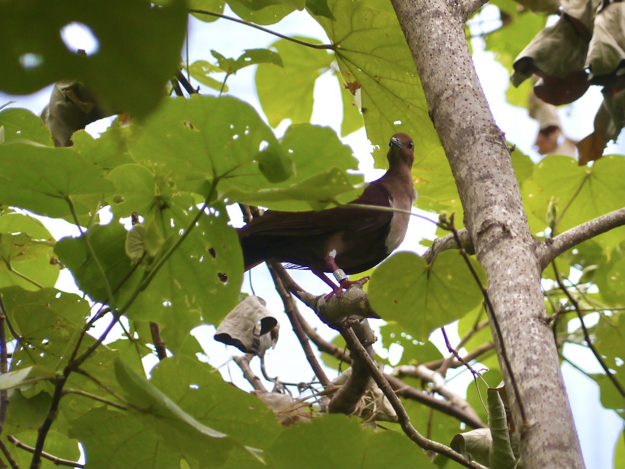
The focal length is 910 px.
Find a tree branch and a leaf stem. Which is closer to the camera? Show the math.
Tree branch: at (296, 321), depth: about 99.1 cm
Leaf stem: at (263, 29), depth: about 81.0 cm
Compare the depths: 81.0 < 99.1
Closer to the camera: leaf stem
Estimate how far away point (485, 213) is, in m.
0.645
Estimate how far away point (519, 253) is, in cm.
62.7
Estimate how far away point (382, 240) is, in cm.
105.0
